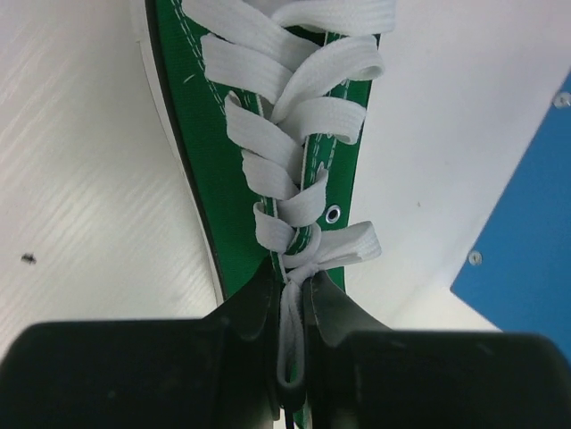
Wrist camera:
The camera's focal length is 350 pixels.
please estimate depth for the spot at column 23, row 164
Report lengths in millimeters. Along the camera's viewing axis, the spot at column 23, row 164 is 147 millimeters out.
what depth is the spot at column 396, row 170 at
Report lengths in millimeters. In this image, the depth of the spot at column 396, row 170 is roughly 220 millimeters.
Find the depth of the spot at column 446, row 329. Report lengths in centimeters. Along the camera's viewing axis, the spot at column 446, row 329 is 3.3 centimeters out.
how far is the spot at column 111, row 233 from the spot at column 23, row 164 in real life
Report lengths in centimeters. The vector from the spot at column 23, row 164 to the spot at column 111, row 233 has a length of 4.6 centimeters.
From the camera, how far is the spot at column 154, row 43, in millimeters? Measured from the camera, the spot at column 154, row 43 is 135 millimeters away.
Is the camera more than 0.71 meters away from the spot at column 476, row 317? no
